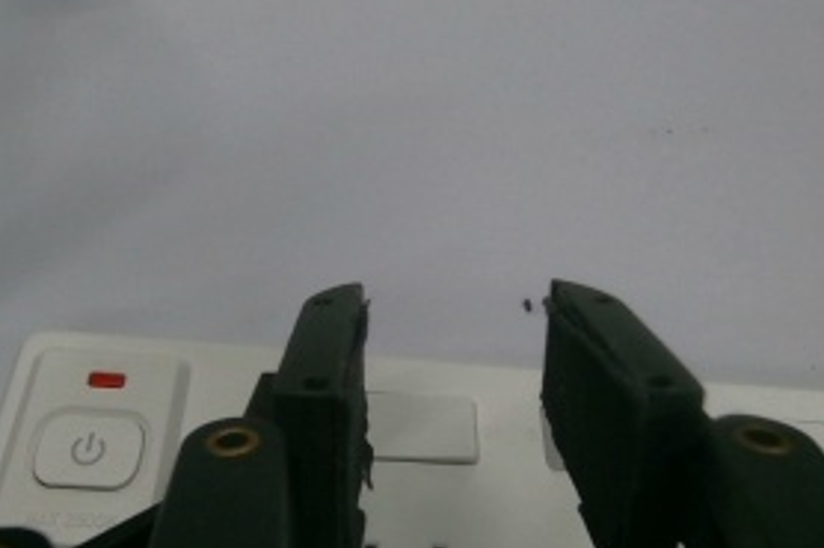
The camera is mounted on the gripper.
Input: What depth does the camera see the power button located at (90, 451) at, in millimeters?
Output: about 115 mm
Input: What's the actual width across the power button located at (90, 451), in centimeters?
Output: about 1.8 cm
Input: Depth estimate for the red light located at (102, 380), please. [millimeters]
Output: about 123 mm
